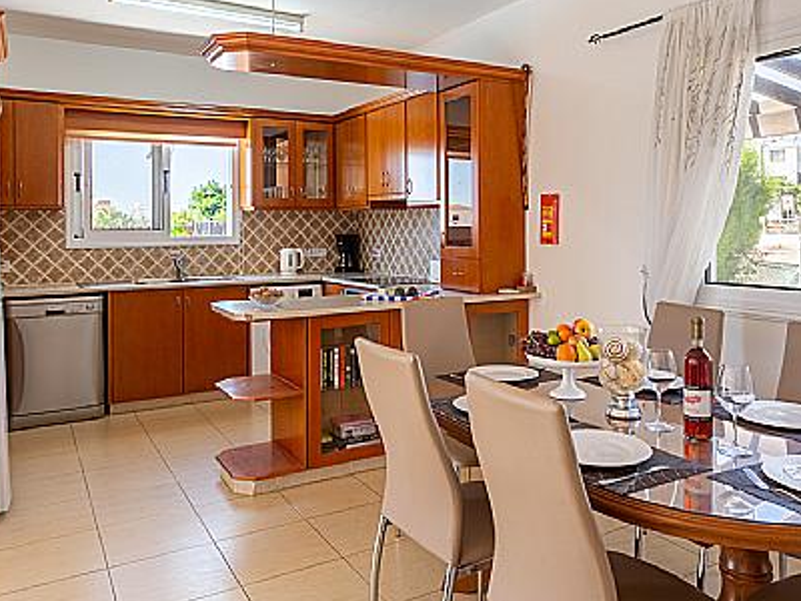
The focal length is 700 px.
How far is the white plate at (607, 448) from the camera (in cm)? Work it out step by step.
Edge pixels: (574, 449), (652, 449)
True size ≈ 20.6 cm
Apparent size = 652 - 574 = 78 px
Depth = focal length × true size / apparent size = 700 × 20.6 / 78 = 184.9 cm
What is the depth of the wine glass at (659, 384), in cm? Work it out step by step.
Edge pixels: (663, 349), (660, 432)
True size ≈ 27.1 cm
Apparent size = √((663 - 660)² + (432 - 349)²) = 83 px
Depth = focal length × true size / apparent size = 700 × 27.1 / 83 = 228.6 cm
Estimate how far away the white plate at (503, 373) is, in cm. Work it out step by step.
Edge pixels: (469, 370), (538, 377)
True size ≈ 26.2 cm
Apparent size = √((538 - 469)² + (377 - 370)²) = 69 px
Depth = focal length × true size / apparent size = 700 × 26.2 / 69 = 265.8 cm
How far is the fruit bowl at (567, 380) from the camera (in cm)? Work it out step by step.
Edge pixels: (526, 357), (599, 364)
True size ≈ 24.7 cm
Apparent size = √((599 - 526)² + (364 - 357)²) = 73 px
Depth = focal length × true size / apparent size = 700 × 24.7 / 73 = 236.8 cm
